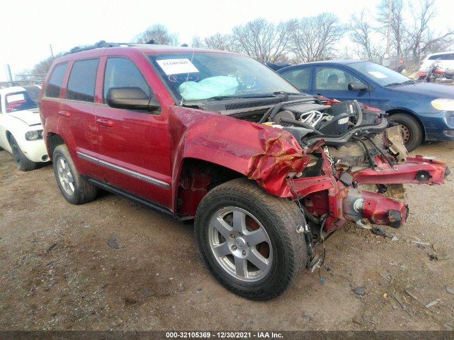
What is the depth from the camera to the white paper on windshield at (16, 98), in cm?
668.8
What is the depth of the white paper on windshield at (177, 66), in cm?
296.5
